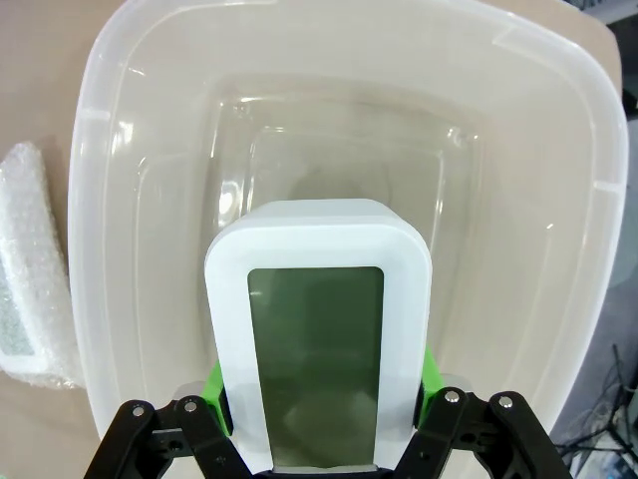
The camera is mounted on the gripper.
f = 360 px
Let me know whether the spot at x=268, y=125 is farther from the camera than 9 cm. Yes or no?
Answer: Yes.
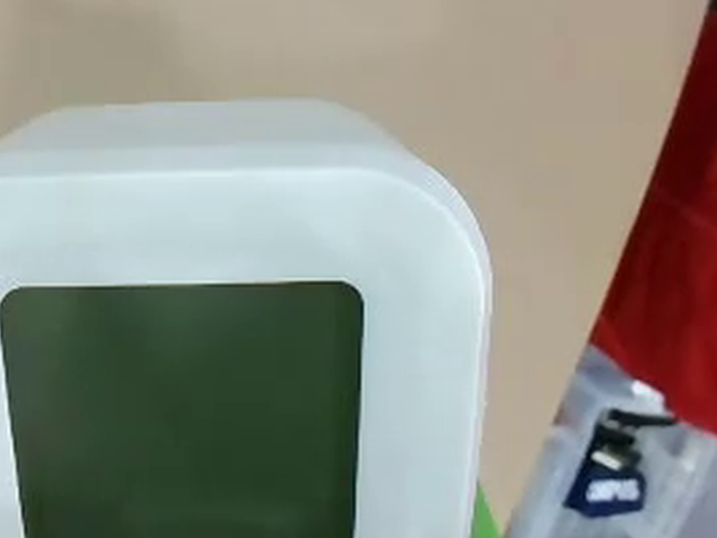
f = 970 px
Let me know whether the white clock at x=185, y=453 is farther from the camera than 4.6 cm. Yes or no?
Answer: Yes.
